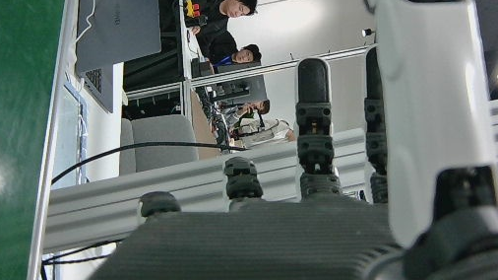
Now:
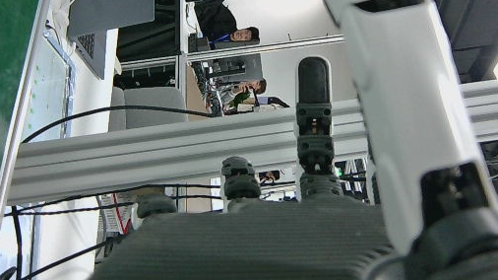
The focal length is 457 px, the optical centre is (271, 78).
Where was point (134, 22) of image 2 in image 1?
[140, 54]
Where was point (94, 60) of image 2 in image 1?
[103, 94]
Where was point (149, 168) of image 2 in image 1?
hidden
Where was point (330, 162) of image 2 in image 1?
on the gripper
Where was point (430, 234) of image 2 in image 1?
on the gripper
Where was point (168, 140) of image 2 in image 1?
[191, 178]
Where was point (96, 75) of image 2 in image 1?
[105, 109]
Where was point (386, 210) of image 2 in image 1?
on the gripper
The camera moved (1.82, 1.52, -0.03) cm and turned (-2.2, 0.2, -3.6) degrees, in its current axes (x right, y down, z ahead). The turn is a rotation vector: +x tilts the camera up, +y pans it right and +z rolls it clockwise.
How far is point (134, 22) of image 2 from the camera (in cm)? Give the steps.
Match in image 1: (140, 54)
Lens distortion: small
Without the rotation = (140, 54) rotated by (2.2, -0.2, 3.6) degrees = (140, 28)
Disparity in x = 140 - 134 = 6 px, too small to triangulate
Estimated depth ≈ 112.7 cm
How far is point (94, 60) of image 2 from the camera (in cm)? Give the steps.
Match in image 1: (103, 94)
Lens distortion: small
Without the rotation = (103, 94) rotated by (2.2, -0.2, 3.6) degrees = (101, 66)
Disparity in x = 101 - 94 = 7 px, too small to triangulate
Estimated depth ≈ 129.5 cm
